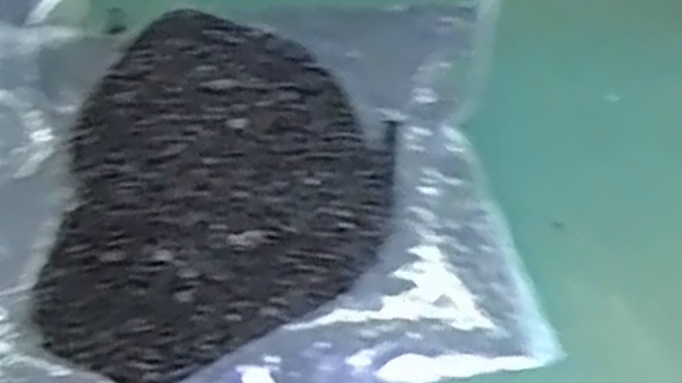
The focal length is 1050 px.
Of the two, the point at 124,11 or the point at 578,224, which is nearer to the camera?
the point at 578,224

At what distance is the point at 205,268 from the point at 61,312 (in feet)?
0.234

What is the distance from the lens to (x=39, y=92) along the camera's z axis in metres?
0.571

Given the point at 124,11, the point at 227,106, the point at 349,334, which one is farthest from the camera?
the point at 124,11

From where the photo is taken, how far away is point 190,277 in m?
0.534

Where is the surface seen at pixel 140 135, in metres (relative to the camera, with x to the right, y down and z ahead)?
(-0.103, -0.030, 0.564)

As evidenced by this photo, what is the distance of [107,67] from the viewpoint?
0.584m

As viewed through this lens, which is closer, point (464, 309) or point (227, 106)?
point (464, 309)

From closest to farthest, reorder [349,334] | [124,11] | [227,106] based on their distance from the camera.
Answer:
[349,334] < [227,106] < [124,11]

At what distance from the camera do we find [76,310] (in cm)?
53.4

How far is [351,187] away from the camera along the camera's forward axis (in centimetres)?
52.7

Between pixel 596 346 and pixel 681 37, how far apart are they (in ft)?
0.597

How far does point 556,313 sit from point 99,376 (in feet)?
0.708

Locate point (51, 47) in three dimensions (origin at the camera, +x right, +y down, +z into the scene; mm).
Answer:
(-155, -79, 588)

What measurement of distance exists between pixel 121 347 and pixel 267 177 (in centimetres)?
10.6

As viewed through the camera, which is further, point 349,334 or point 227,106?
point 227,106

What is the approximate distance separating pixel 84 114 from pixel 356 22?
15.3 centimetres

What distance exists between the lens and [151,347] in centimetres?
52.3

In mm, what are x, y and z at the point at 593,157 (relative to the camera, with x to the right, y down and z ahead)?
(130, -18, 534)

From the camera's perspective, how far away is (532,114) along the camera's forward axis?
545 mm

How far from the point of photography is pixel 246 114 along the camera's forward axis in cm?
55.2

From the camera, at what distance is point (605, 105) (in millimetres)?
544

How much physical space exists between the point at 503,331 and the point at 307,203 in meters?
0.115
